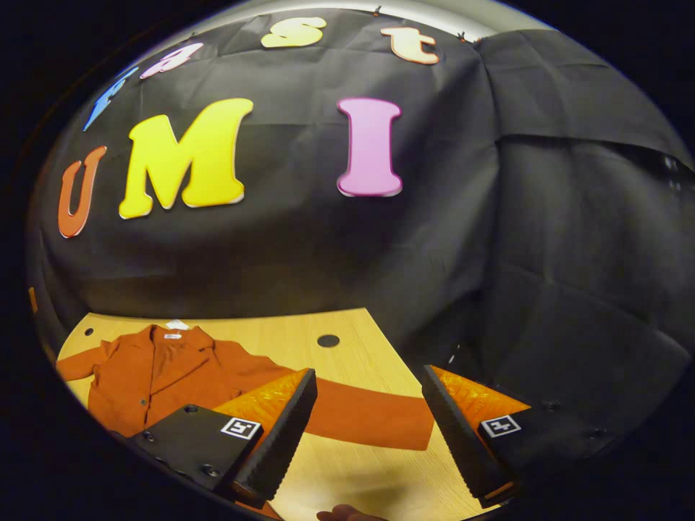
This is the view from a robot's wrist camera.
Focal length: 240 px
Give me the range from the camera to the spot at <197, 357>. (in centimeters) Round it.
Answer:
40 centimeters
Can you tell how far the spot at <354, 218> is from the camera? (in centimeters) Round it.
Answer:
57 centimeters
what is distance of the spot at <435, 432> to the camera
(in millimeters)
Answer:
255 millimeters
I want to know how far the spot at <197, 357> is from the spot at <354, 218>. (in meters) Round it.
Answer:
0.53 meters
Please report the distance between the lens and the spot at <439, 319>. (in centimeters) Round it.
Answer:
71 centimeters
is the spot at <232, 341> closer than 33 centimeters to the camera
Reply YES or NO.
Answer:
NO
